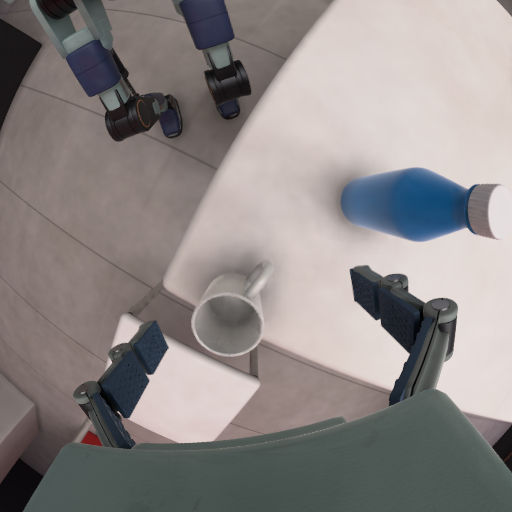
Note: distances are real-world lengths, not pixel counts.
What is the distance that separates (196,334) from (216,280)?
2.67 inches

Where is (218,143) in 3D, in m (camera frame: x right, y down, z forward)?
(-0.153, -0.460, 0.950)

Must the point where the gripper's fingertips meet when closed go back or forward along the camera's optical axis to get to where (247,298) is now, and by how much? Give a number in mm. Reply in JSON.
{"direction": "forward", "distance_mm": 60}

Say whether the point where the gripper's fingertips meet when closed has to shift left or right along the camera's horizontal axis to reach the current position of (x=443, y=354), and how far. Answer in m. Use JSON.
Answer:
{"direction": "right", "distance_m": 0.069}

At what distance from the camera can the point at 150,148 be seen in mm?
947

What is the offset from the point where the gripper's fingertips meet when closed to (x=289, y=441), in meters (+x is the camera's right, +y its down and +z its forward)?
(0.007, -0.005, -0.129)

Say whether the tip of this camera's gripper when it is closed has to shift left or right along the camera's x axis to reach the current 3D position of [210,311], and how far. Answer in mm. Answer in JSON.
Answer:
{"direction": "left", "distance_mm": 54}

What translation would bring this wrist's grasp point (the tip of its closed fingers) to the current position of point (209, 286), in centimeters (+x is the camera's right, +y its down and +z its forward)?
(-5.0, -0.5, 10.7)

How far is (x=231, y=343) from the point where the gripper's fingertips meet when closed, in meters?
0.11

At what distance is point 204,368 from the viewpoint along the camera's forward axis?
2.047 ft

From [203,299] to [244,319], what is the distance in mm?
95

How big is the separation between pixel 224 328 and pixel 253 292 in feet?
0.27

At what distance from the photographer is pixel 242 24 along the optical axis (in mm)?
818

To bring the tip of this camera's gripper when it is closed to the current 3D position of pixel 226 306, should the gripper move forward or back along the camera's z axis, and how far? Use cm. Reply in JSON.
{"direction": "forward", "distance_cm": 13.5}

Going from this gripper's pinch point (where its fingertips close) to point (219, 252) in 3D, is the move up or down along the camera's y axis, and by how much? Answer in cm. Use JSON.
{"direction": "up", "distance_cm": 4.3}

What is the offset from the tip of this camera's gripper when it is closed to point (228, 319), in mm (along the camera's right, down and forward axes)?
(-33, 40, 138)

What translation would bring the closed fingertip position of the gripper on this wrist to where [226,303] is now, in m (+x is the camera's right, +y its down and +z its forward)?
(-0.035, 0.019, 0.134)

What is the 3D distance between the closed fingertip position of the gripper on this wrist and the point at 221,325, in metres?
0.14

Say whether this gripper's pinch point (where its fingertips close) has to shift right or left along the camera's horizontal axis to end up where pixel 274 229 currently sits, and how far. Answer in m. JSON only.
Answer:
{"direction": "right", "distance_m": 0.023}

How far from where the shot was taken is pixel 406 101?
9.88 inches
